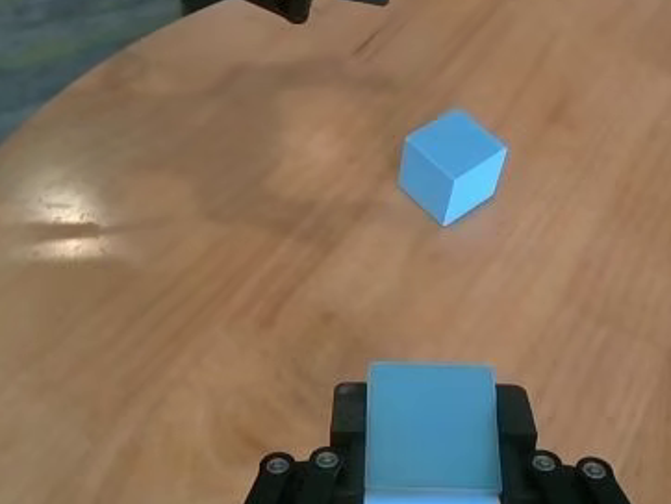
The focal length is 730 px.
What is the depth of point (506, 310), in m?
0.287
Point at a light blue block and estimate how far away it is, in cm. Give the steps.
Pixel: (455, 162)
Edge pixels: (415, 200), (486, 129)
Size in pixels = √((486 − 415)² + (200 − 129)²) = 100 px
Real size ≈ 4.2 cm
Distance = focal length × real size / size in pixels = 730 × 4.2 / 100 = 30.7 cm
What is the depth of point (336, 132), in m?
0.340
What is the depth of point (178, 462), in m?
0.238
